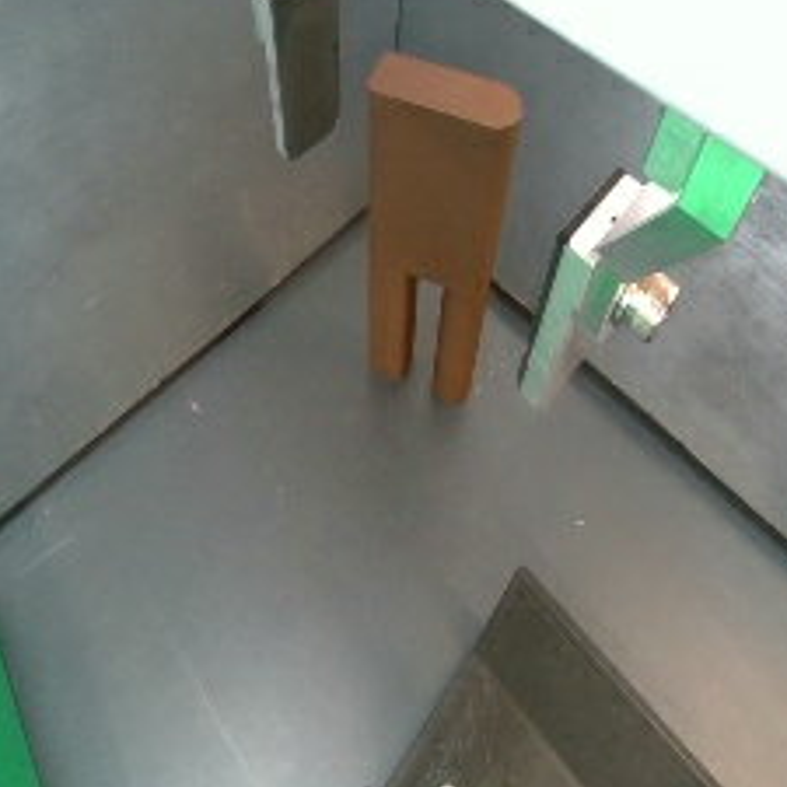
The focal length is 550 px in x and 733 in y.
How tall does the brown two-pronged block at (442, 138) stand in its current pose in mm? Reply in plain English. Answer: Its top is 151mm up.
